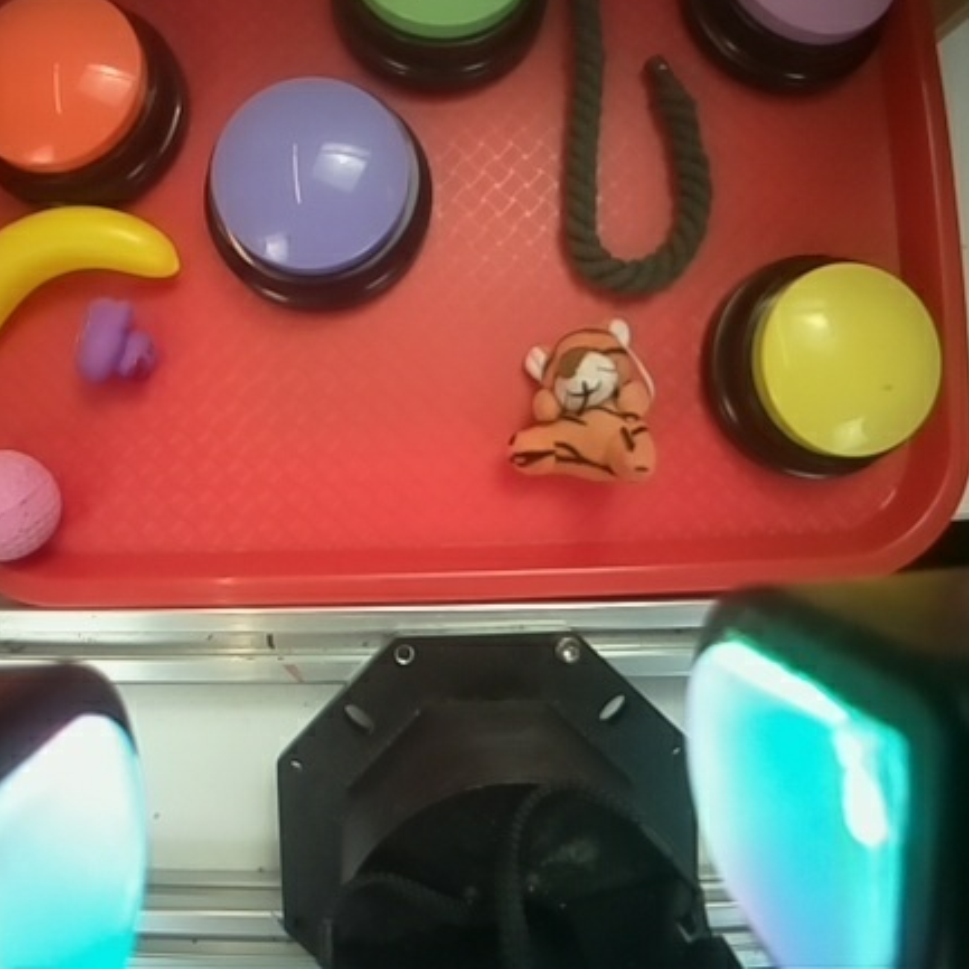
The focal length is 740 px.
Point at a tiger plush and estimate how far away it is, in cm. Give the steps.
Position in the image: (589, 433)
Edges: (581, 330), (581, 475)
Apparent size = 475 - 330 = 145 px
Actual size ~ 5.4 cm
Depth = focal length * actual size / apparent size = 740 * 5.4 / 145 = 27.6 cm
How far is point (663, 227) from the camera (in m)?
0.294
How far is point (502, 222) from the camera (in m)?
0.293
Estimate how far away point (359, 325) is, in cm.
29.0
